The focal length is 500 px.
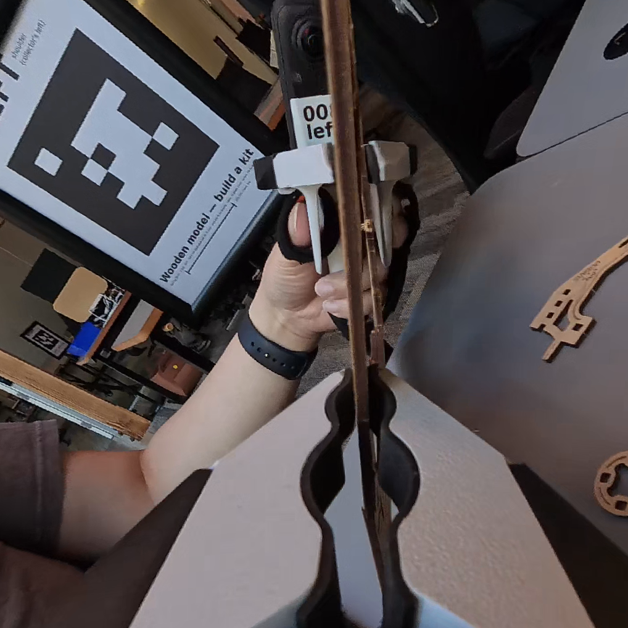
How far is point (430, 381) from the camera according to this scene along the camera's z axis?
255 millimetres

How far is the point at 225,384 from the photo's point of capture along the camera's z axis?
0.40m

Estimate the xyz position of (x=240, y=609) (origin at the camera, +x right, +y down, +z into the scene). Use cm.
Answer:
(-1.0, 4.1, 6.4)

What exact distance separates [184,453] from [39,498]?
117 mm

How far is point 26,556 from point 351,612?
1.008ft

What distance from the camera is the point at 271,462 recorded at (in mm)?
94

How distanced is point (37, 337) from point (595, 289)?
4671 millimetres

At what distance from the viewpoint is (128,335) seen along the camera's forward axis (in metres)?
2.05

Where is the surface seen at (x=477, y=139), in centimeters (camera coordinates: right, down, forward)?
(26.0, -25.8, 81.9)

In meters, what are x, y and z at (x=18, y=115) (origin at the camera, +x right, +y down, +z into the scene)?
(-0.280, -0.179, 0.567)

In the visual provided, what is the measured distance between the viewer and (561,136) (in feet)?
1.03

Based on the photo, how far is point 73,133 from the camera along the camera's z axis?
578 millimetres

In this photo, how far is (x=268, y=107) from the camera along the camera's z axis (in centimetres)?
246.2

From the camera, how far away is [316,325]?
367mm

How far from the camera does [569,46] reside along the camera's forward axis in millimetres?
380
